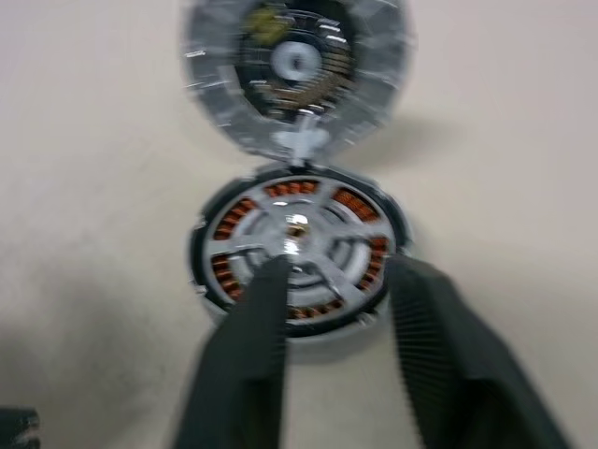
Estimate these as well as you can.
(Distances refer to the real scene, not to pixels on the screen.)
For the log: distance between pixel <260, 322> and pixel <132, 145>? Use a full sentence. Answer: The estimated distance from pixel <132, 145> to pixel <260, 322> is 216mm.
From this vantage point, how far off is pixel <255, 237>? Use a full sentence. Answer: Measured from the camera, pixel <255, 237> is 164mm away.
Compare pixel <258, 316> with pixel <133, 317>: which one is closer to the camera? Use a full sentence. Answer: In the comparison between pixel <258, 316> and pixel <133, 317>, the closer to the camera is pixel <258, 316>.
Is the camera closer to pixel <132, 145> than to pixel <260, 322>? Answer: no
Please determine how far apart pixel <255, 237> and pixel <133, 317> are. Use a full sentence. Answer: Pixel <255, 237> and pixel <133, 317> are 69mm apart.
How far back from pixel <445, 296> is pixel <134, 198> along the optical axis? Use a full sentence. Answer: The depth of pixel <134, 198> exceeds that of pixel <445, 296> by 142mm.
